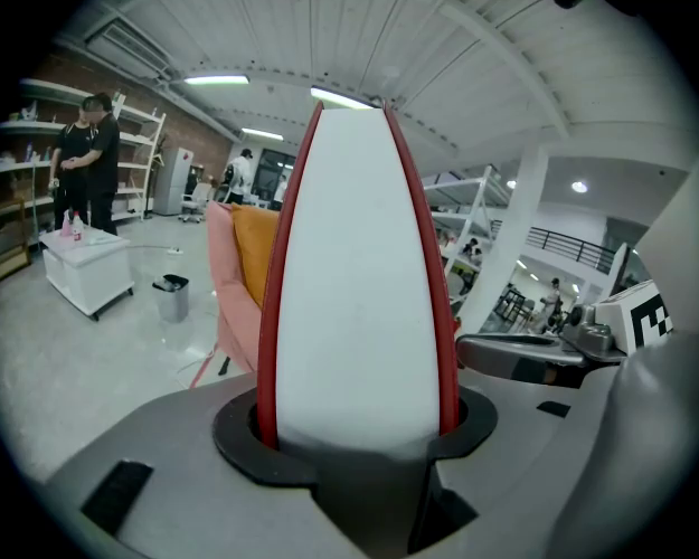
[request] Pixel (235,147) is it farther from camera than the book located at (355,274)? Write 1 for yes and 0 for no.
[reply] 1
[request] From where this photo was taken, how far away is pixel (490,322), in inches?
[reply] 107.2 in, roughly.
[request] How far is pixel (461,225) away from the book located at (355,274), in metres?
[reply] It comes to 2.279 m.
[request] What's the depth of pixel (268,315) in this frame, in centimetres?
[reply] It's 5.8 cm away.
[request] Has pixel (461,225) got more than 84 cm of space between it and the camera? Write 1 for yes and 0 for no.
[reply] 1
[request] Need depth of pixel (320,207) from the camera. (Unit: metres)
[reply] It's roughly 0.070 m from the lens.
